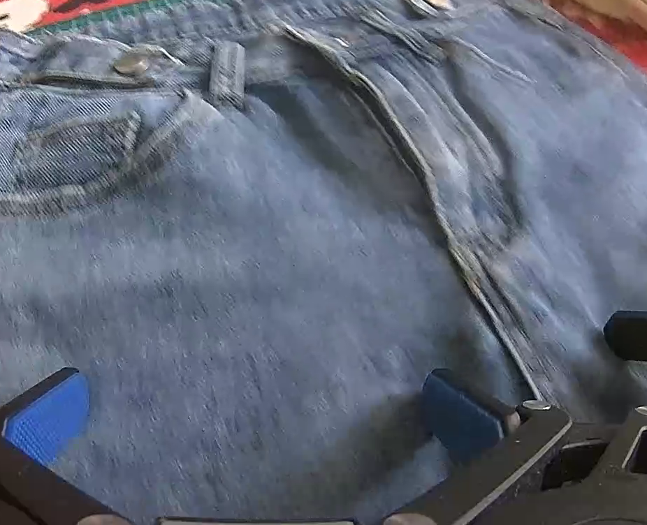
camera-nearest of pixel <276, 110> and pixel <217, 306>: pixel <217, 306>
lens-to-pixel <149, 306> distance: 164 millimetres
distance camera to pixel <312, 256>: 180 millimetres
